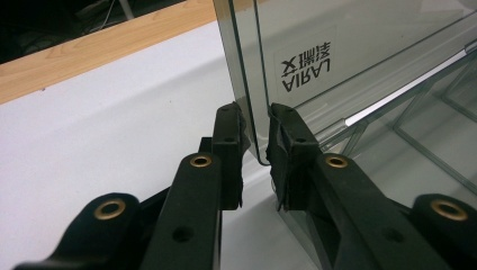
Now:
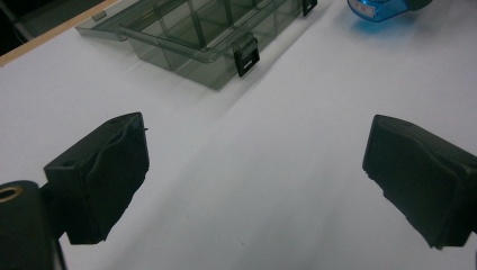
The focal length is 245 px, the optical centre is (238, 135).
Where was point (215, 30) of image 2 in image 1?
out of view
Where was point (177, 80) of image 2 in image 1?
out of view
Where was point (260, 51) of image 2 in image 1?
out of view
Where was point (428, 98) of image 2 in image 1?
out of view
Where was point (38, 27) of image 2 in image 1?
out of view
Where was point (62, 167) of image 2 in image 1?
on the gripper
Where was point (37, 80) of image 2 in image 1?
[79, 161]
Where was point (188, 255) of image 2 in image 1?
out of view
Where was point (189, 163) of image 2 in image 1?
out of view
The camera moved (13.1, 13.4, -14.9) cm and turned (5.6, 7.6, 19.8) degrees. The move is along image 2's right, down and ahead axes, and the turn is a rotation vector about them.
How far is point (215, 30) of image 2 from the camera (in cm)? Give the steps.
In image 1: out of view, so can't triangulate
Depth by eye ≈ 27.3 cm
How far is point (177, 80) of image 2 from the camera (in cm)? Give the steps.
In image 1: out of view, so can't triangulate
Depth by eye ≈ 24.3 cm
